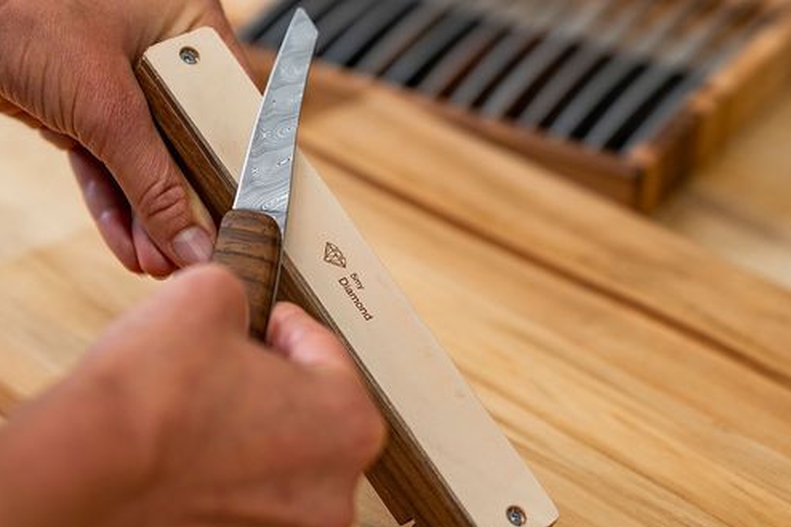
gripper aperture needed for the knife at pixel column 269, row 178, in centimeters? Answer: 2.1 cm
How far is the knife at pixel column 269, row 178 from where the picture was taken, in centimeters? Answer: 88.8 cm
